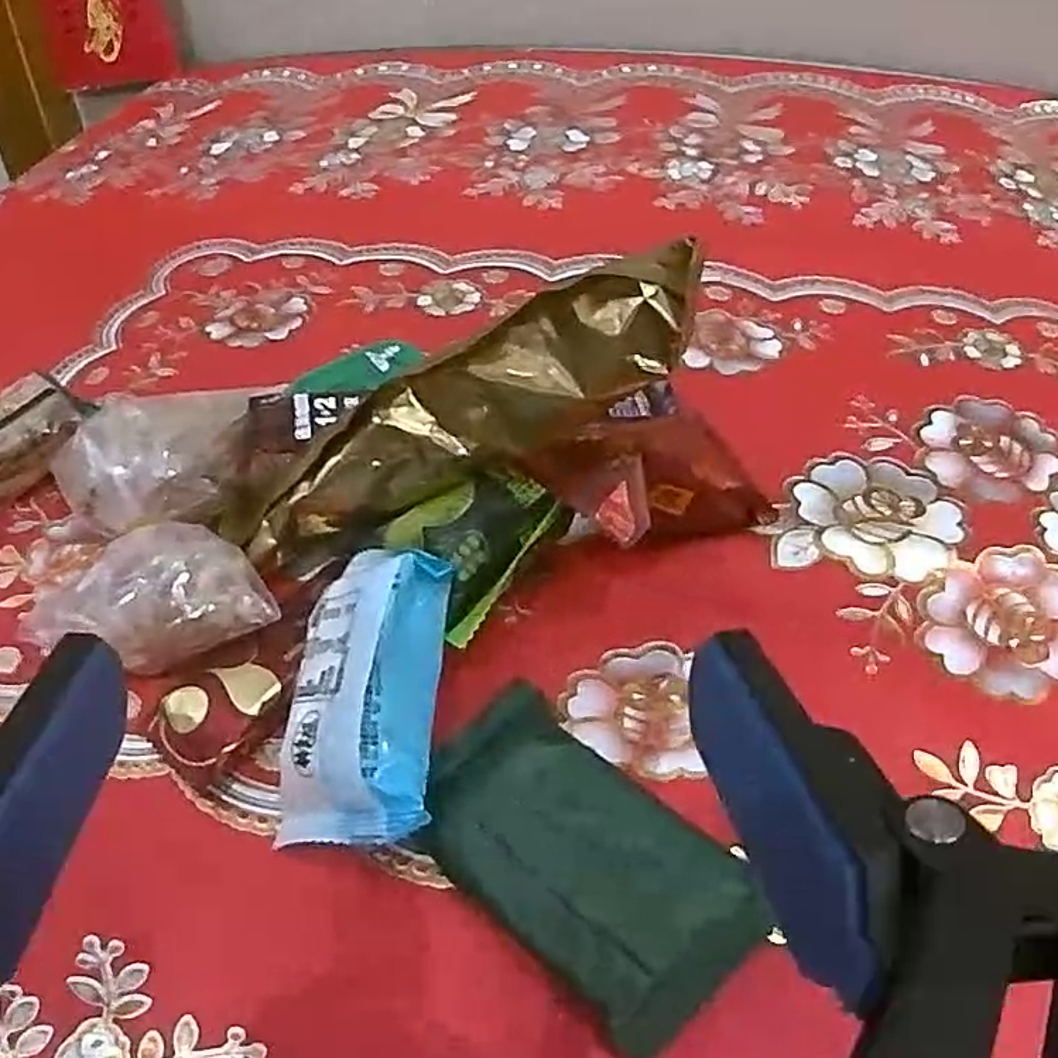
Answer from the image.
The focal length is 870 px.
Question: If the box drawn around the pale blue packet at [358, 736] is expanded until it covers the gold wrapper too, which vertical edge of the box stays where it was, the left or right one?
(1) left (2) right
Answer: 1

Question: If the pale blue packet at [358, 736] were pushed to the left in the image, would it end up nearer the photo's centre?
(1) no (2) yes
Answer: 1

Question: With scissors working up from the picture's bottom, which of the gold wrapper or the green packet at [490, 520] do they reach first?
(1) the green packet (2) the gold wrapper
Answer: 1

